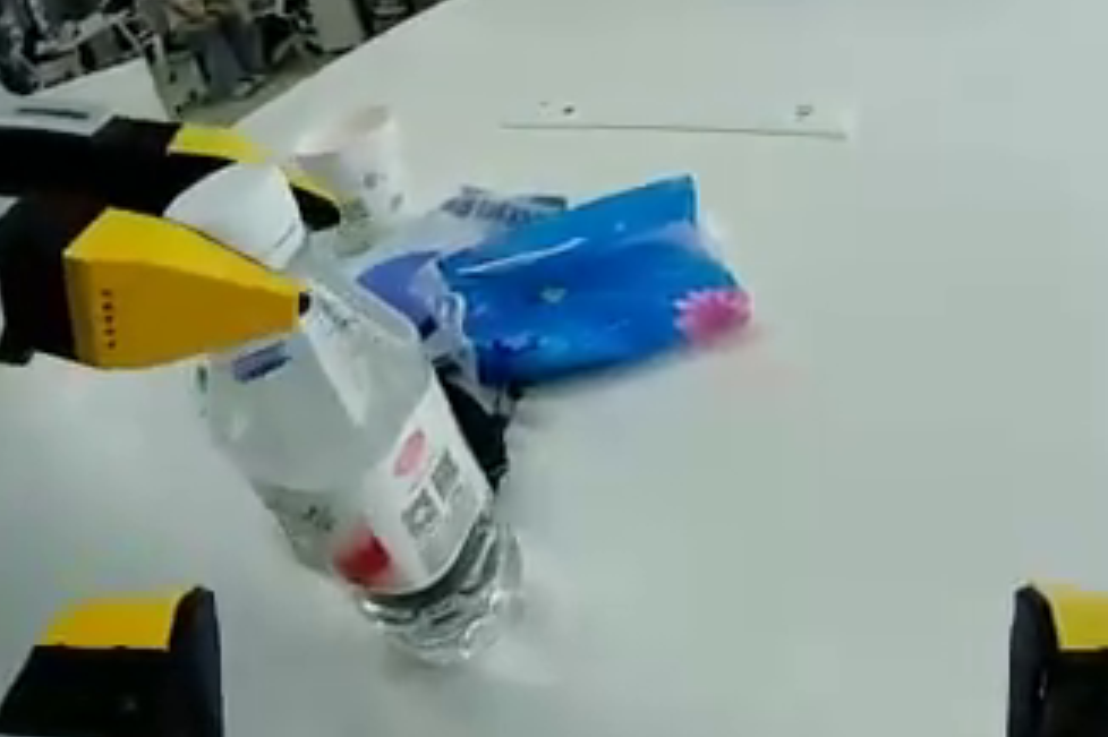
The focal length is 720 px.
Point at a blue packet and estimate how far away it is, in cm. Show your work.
Pixel: (616, 280)
Endpoints: (461, 332), (710, 252)
Size in pixels = sqrt((710 - 461)**2 + (332 - 252)**2) = 262 px
Actual size ~ 15.0 cm
Distance from the camera = focal length * actual size / size in pixels = 720 * 15.0 / 262 = 41.2 cm
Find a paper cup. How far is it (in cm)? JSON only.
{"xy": [351, 154], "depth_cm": 48.9}
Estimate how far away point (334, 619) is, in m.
0.287
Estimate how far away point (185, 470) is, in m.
0.383
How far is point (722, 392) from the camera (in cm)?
37.9
